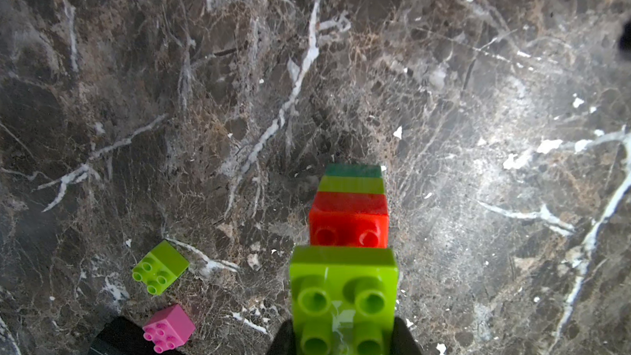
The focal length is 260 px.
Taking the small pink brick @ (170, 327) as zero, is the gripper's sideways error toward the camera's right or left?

Right

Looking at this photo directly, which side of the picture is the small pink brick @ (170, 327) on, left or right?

Left

